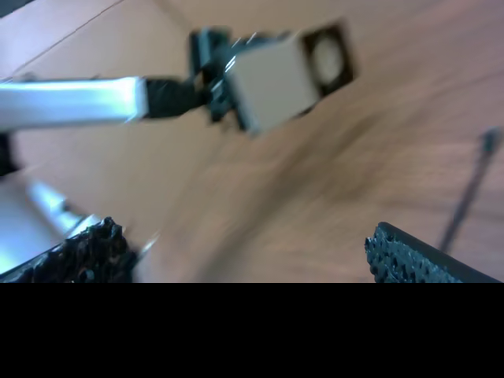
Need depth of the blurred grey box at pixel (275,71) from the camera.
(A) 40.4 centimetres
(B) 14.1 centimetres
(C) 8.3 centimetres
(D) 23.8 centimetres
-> D
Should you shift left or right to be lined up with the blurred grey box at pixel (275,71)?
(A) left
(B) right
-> B
